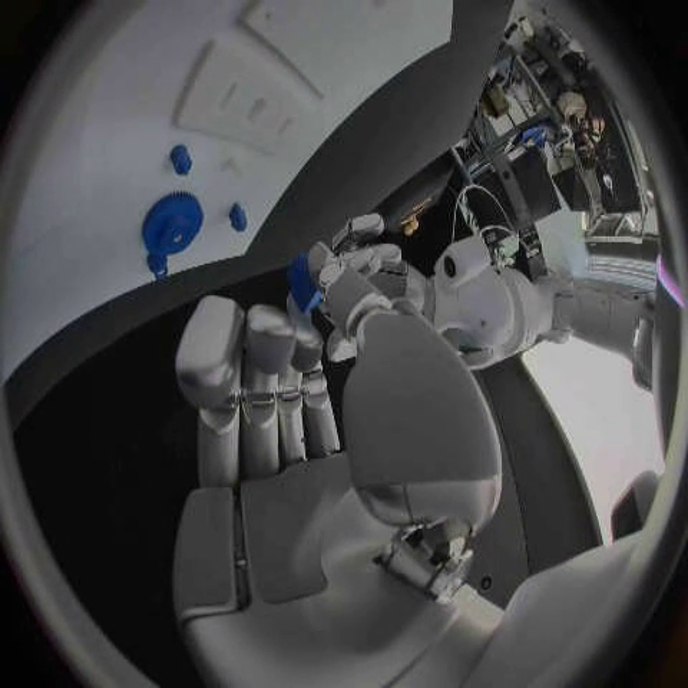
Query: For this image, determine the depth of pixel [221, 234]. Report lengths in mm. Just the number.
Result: 211
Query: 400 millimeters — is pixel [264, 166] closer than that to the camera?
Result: Yes.
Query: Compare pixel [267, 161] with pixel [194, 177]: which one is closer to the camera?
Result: pixel [194, 177]
